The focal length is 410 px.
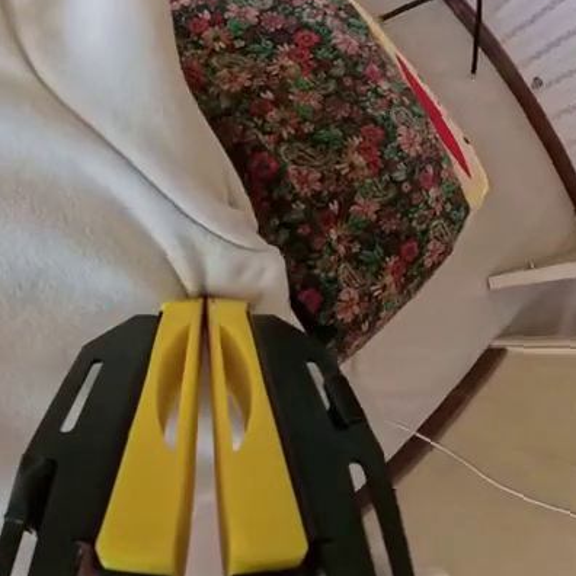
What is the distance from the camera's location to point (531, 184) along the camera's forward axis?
58.52 inches

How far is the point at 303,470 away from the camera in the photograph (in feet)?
0.238

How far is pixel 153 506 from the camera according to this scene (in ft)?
0.201

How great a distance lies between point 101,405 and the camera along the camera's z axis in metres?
0.077

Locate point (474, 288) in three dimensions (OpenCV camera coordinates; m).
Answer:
(0.605, -0.003, 1.283)

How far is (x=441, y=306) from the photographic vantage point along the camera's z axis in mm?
1214

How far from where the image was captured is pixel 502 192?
4.560 feet

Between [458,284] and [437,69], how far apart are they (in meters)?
0.737

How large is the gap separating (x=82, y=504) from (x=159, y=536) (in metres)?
0.015

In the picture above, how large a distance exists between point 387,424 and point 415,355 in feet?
0.679

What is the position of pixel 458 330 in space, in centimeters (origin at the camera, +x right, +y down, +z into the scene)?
(53.6, 12.5, 124.5)

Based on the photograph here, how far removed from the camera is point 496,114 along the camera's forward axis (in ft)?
4.721

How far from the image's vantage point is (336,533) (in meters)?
0.063

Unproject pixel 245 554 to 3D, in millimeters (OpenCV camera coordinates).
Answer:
(-5, 43, 58)

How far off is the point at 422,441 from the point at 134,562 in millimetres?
1273

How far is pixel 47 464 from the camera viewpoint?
0.209ft
